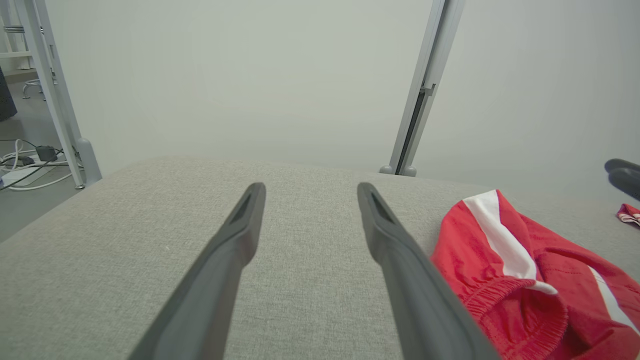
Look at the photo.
### What distance separates point (95, 28) from the camera? In millimeters, please.
624

### Need to know the nearer one: point (105, 185) or point (296, 258).
point (296, 258)

### How far do you reckon point (296, 258) is from point (346, 236)? In millimeters, please.
67

